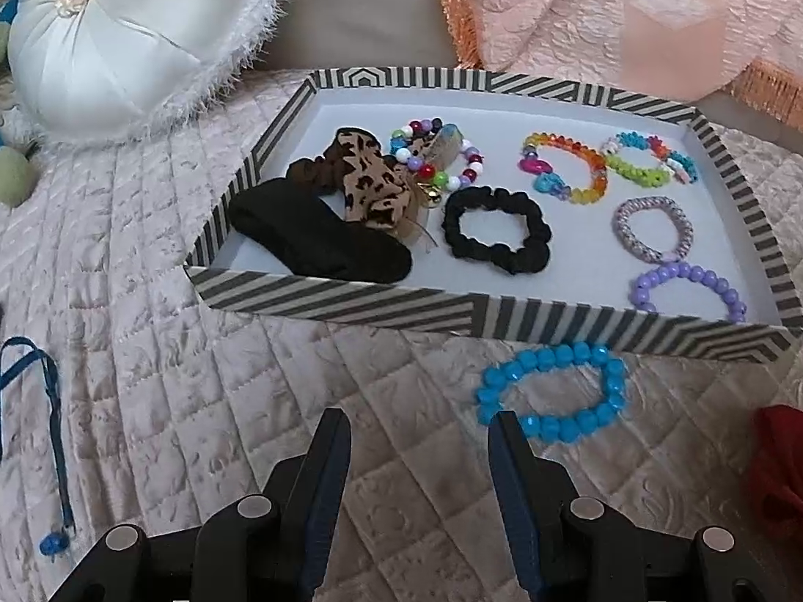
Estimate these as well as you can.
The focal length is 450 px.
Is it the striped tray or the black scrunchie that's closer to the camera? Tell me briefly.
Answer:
Closer: the striped tray
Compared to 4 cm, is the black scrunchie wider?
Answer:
Yes
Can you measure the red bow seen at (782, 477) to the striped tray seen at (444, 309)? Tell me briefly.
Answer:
Best guess: 17.5 cm.
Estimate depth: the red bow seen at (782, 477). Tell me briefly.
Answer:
I'd estimate 14.0 cm.
